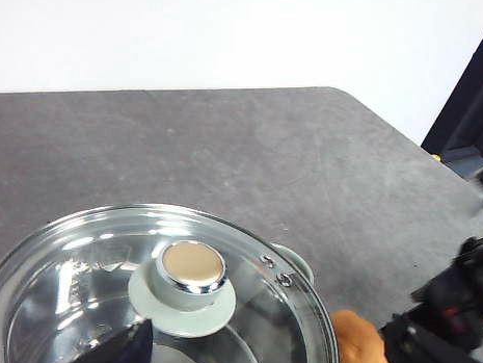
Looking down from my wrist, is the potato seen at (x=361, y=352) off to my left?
No.

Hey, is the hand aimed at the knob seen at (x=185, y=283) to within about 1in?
No.

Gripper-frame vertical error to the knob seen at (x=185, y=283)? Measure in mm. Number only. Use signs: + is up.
-55

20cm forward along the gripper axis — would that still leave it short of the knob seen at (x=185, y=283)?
No.

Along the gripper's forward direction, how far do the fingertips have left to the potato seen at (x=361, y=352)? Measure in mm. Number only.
295

